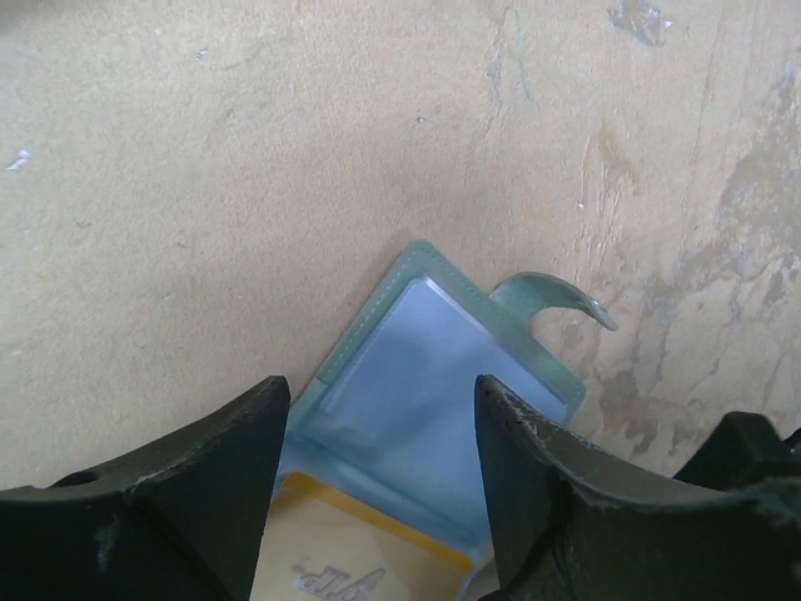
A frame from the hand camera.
the orange-gold credit card side-to-side offset	Left by 0.017 m
